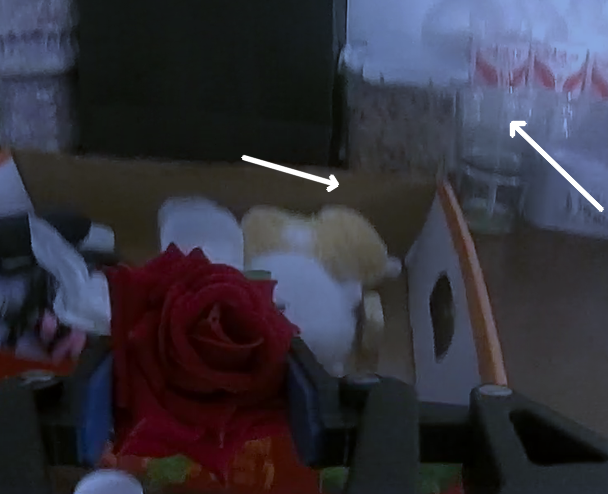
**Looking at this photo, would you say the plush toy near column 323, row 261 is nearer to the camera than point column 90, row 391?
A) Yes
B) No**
B

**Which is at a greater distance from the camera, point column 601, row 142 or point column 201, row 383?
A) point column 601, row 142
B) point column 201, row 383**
A

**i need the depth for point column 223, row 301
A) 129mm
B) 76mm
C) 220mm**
A

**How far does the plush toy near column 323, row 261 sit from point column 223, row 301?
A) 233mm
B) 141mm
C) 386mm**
A

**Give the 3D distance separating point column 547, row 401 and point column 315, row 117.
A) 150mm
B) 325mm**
B

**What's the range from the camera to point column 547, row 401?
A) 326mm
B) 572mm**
A

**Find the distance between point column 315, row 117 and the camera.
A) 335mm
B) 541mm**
B

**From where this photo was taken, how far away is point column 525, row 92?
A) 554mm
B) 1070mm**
A

